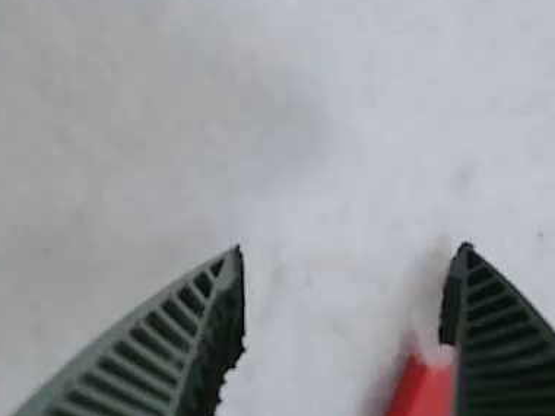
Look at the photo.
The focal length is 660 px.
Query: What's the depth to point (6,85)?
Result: approximately 0.138 m
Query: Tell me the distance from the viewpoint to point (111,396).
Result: approximately 0.093 m
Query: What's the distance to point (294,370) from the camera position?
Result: approximately 0.155 m
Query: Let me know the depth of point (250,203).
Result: approximately 0.152 m
